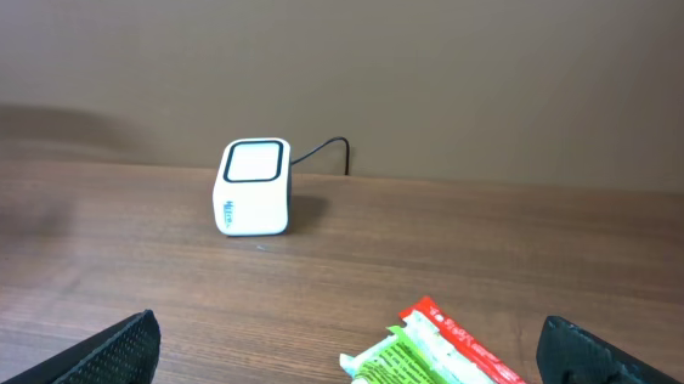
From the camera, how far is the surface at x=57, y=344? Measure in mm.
341
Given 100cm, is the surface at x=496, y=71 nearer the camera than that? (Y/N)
Y
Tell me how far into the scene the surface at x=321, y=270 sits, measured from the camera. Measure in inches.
16.6
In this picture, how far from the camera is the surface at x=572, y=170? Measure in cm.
56.7
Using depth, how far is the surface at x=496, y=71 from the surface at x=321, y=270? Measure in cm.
35.3
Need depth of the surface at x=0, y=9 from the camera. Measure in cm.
63.9
